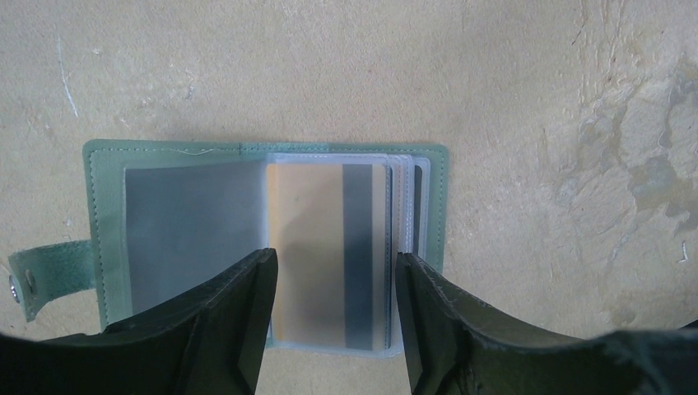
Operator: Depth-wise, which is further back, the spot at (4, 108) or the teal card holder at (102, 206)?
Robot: spot at (4, 108)
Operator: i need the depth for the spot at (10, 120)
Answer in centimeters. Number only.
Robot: 16.9
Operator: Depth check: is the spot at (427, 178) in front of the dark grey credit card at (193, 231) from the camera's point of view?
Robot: no
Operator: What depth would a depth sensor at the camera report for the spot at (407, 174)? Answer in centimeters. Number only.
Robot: 15.6
